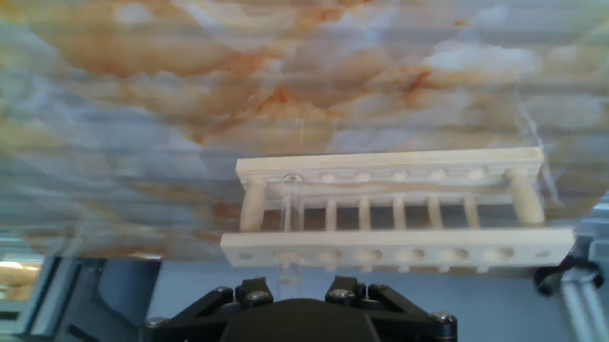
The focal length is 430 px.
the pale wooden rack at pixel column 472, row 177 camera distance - 33.4 cm.
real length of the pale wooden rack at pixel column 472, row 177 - 21.3 cm.
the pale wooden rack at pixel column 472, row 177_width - 8.5 cm.
